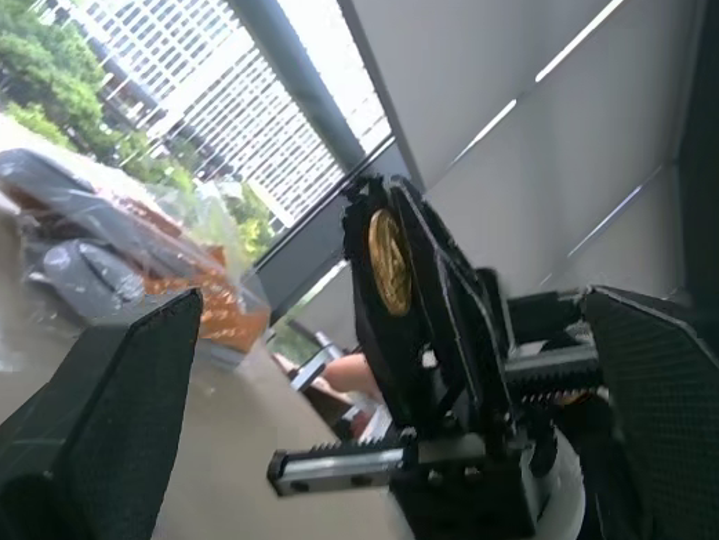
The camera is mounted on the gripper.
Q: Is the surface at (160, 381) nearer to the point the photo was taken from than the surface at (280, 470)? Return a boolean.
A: true
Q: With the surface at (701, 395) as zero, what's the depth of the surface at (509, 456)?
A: 7.3 centimetres
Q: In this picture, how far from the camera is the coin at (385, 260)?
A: 12.8 centimetres
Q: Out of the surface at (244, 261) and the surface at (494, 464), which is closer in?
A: the surface at (494, 464)
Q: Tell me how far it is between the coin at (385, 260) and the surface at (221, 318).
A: 45.5 centimetres
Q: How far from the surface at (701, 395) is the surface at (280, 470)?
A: 11.3 centimetres
